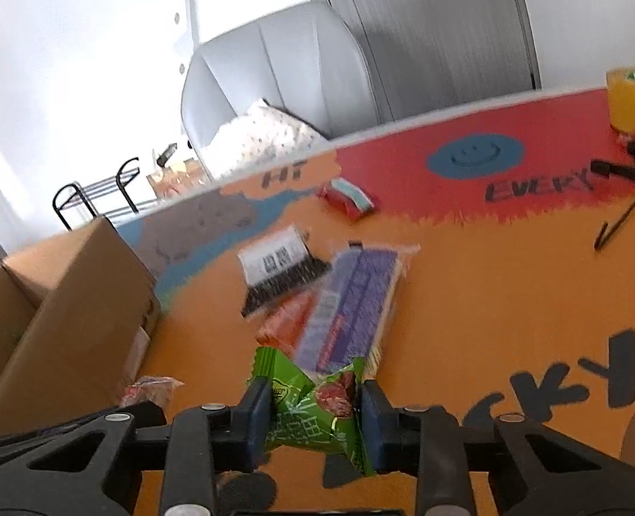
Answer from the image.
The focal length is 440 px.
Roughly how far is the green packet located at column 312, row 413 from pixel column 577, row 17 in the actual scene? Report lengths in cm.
149.0
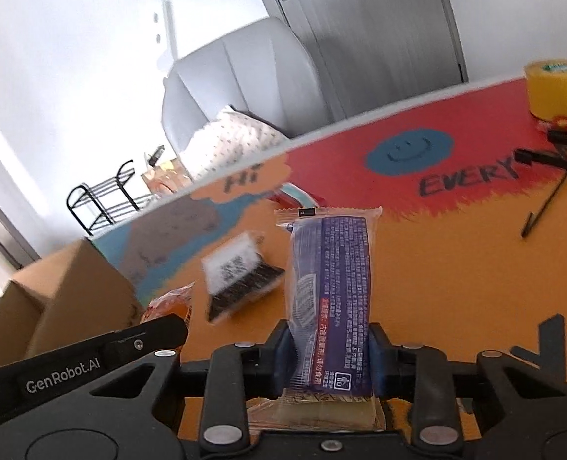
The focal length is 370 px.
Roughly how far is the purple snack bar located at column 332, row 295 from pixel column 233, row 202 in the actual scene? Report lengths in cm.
32.6
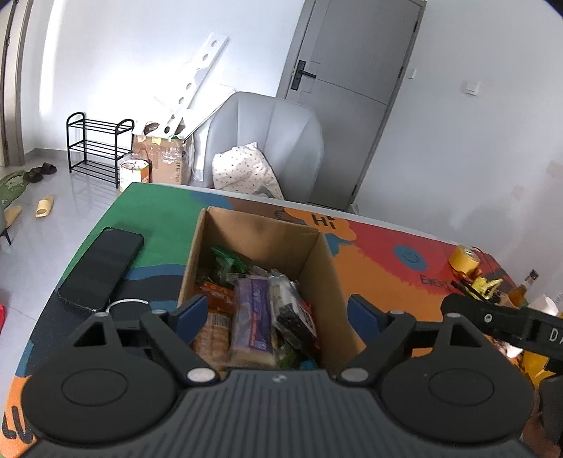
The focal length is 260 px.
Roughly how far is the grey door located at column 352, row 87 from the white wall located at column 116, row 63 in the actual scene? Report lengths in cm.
179.8
